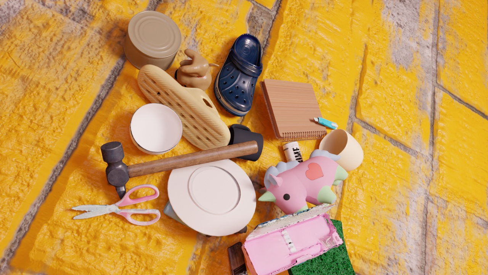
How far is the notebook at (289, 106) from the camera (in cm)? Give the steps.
Opposite edges: (260, 82), (326, 134)
Real span parallel to the image plane ~ 22.9 cm
Span in the image = sqrt((326 - 260)**2 + (134 - 82)**2) = 84 px
Focal length ~ 350 px
Depth = focal length * real span / span in the image = 350 * 22.9 / 84 = 95.4 cm
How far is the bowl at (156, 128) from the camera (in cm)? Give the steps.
Opposite edges: (129, 128), (182, 128)
Real span parallel to the image plane ~ 11.8 cm
Span in the image = 182 - 129 = 53 px
Depth = focal length * real span / span in the image = 350 * 11.8 / 53 = 77.9 cm
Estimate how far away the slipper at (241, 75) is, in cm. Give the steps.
Opposite edges: (251, 34), (228, 112)
Real span parallel to the image plane ~ 21.2 cm
Span in the image = sqrt((251 - 228)**2 + (112 - 34)**2) = 81 px
Depth = focal length * real span / span in the image = 350 * 21.2 / 81 = 91.6 cm
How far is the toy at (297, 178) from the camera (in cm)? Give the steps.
Opposite edges: (258, 200), (345, 170)
Real span parallel to the image plane ~ 22.4 cm
Span in the image = sqrt((345 - 258)**2 + (200 - 170)**2) = 92 px
Depth = focal length * real span / span in the image = 350 * 22.4 / 92 = 85.2 cm
